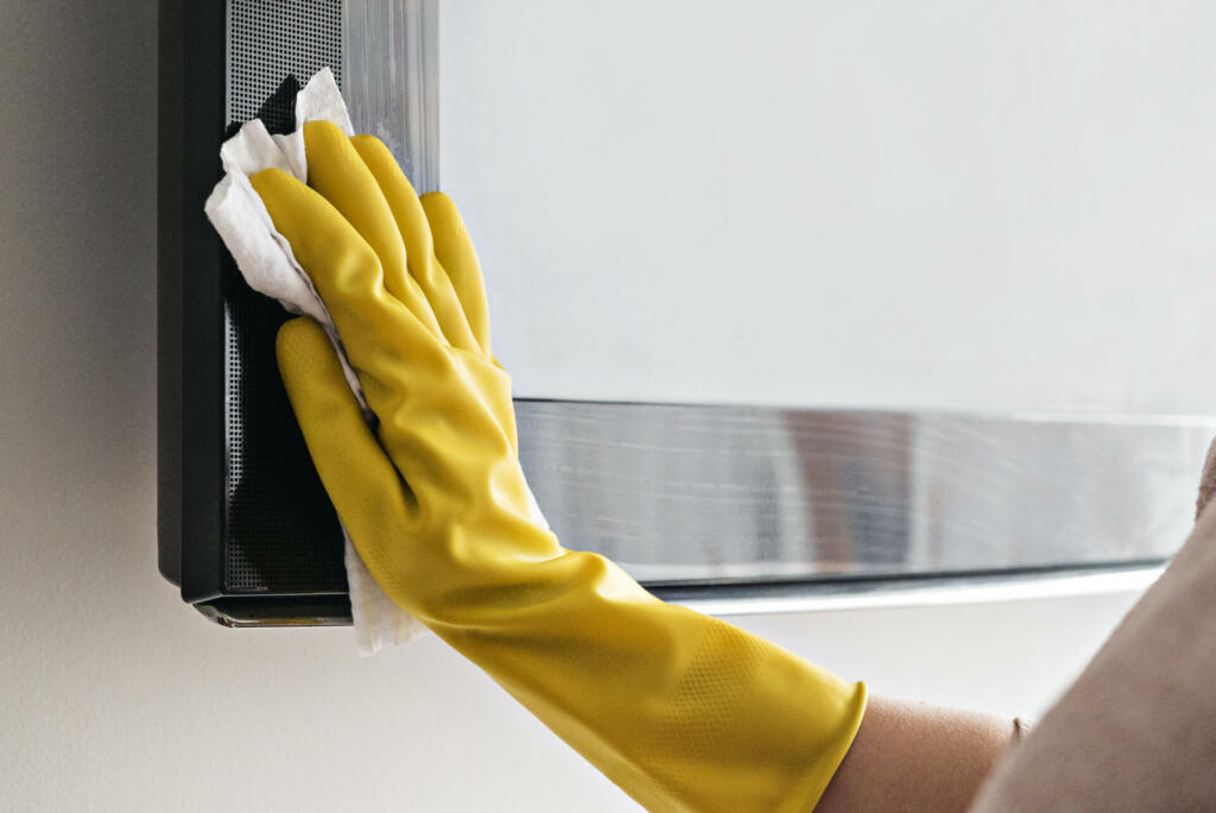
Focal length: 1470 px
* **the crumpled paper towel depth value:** 0.532 meters
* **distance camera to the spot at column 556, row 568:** 0.524 meters
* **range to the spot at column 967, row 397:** 0.795 meters
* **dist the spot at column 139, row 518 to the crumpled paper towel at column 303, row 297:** 0.134 meters
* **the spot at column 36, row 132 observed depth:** 0.578 meters
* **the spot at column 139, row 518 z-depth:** 0.597 meters
